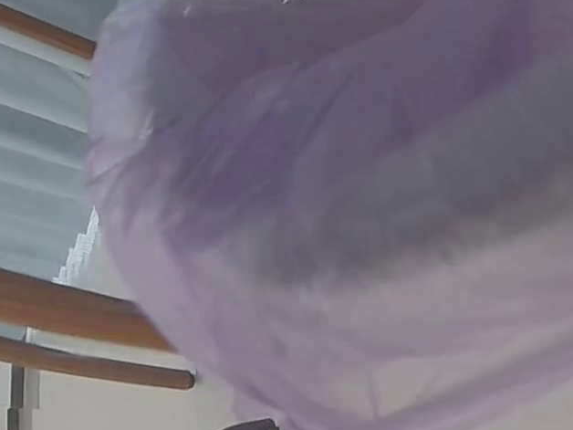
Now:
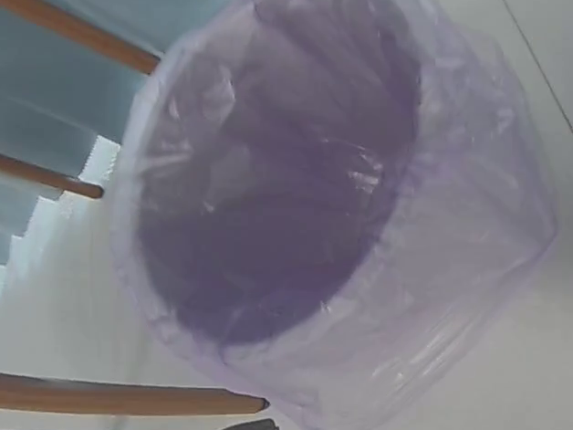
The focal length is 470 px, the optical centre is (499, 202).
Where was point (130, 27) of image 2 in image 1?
out of view
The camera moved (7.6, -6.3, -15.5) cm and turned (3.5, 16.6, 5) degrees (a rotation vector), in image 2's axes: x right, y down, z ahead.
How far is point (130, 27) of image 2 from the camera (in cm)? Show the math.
In image 1: out of view, so can't triangulate
Depth ~ 49.4 cm
